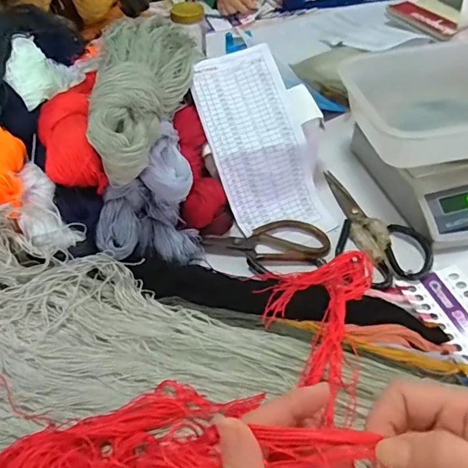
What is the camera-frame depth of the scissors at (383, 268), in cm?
59.9
